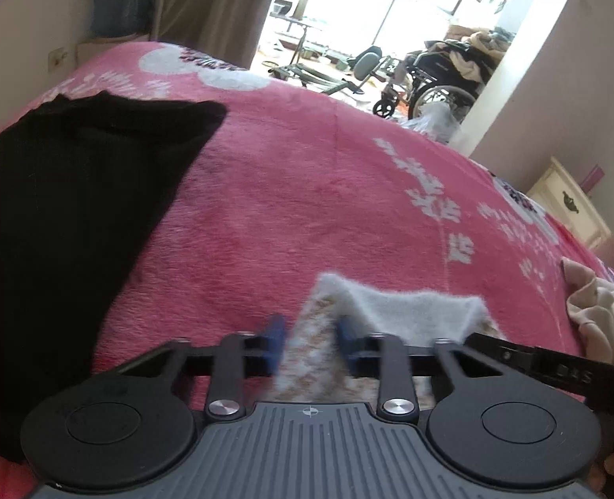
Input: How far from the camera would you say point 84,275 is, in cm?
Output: 11.1 cm, roughly.
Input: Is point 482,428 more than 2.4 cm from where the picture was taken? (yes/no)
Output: Yes.
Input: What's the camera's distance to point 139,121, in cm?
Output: 18.0 cm, roughly.
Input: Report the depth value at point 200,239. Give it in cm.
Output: Close to 17.5 cm.
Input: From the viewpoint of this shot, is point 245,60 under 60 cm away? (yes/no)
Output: No.
